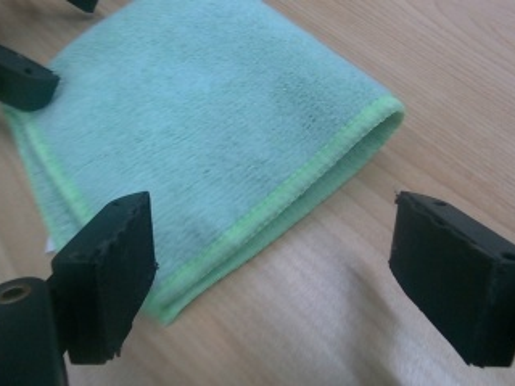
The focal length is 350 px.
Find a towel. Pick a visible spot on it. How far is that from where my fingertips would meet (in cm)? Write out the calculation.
Where the fingertips would meet: pixel (270, 213), depth: about 11.2 cm
Towel: pixel (211, 113), depth: about 13.6 cm
Ahead = object depth - fingertip depth = 13.6 - 11.2 = 2.4 cm
Right of the fingertips: about -2.1 cm
Down from the fingertips: about -3.7 cm
Distance = sqrt(ahead^2 + right^2 + down^2) = sqrt(2.4^2 + (-2.1)^2 + (-3.7)^2) = 4.9 cm
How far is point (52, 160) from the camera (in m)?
0.14
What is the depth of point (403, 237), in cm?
9.0
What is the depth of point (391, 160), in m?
0.14
